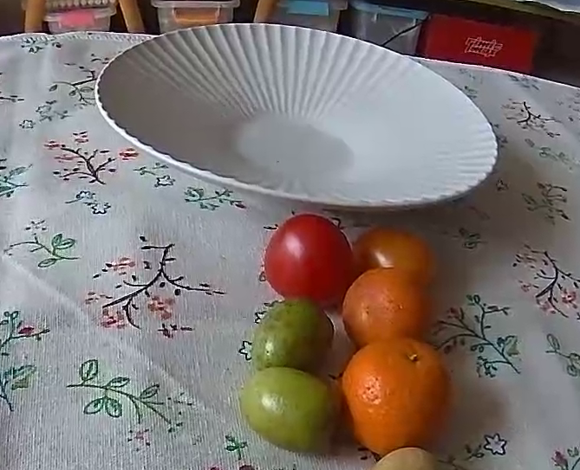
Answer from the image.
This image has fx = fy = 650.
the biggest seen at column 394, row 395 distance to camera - 0.198 m
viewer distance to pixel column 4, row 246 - 0.269 m
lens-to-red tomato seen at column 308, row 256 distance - 0.249 m
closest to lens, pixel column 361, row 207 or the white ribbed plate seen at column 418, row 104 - pixel column 361, row 207
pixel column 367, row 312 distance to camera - 0.236 m
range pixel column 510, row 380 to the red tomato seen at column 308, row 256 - 0.094 m
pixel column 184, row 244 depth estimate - 0.280 m
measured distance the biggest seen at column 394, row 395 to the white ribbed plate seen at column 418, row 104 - 0.223 m
